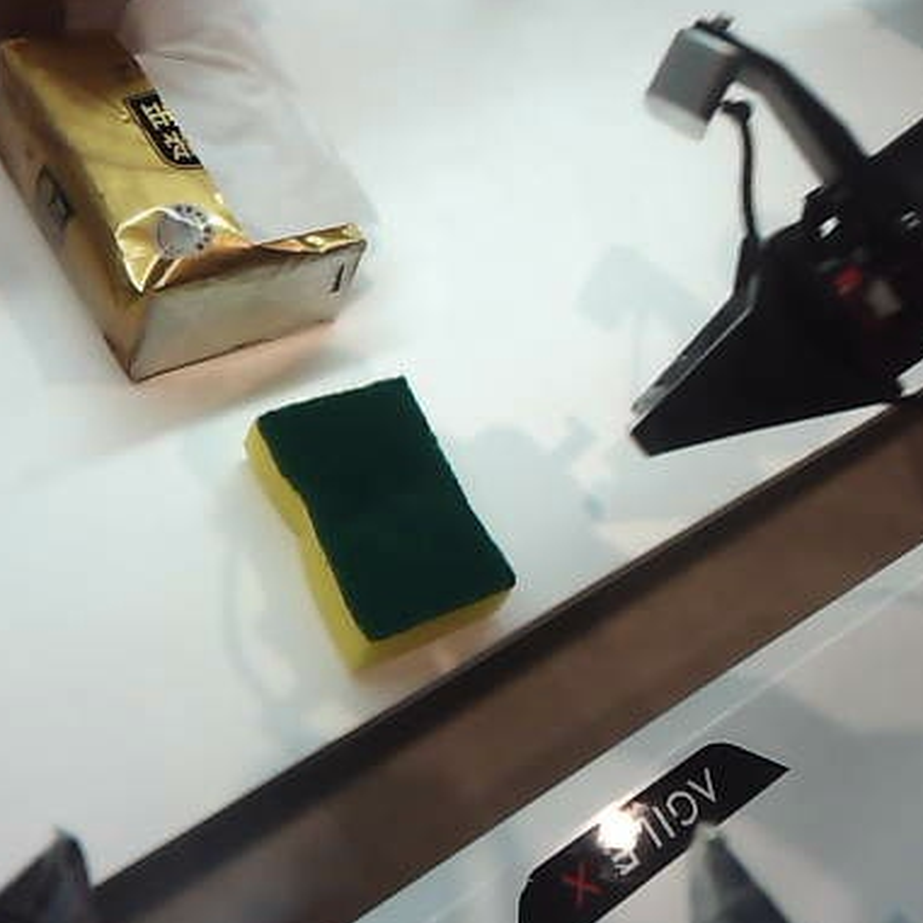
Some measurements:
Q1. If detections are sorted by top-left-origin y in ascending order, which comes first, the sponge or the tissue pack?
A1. The tissue pack

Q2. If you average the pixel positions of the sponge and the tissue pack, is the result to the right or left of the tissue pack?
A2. Right

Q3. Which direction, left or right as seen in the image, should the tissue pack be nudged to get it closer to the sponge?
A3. Right

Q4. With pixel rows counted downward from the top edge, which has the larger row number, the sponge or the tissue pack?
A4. The sponge

